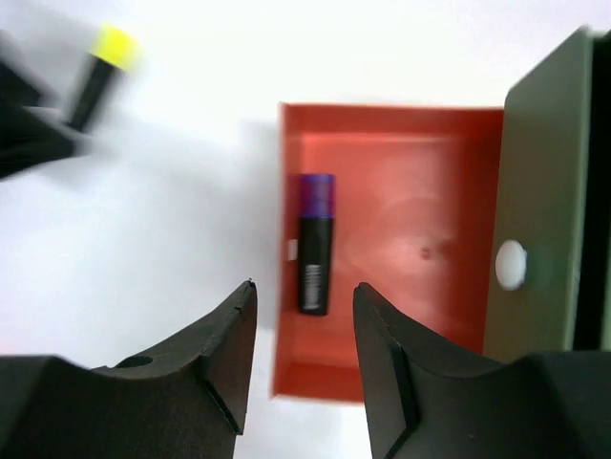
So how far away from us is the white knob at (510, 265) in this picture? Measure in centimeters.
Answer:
Roughly 16.5 cm from the viewpoint.
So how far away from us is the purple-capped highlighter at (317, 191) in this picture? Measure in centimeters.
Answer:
Roughly 27.5 cm from the viewpoint.
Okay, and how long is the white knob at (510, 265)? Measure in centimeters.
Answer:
Best guess, 2.2 cm.
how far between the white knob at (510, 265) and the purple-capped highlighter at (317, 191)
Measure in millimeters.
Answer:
Around 145 mm, point to point.
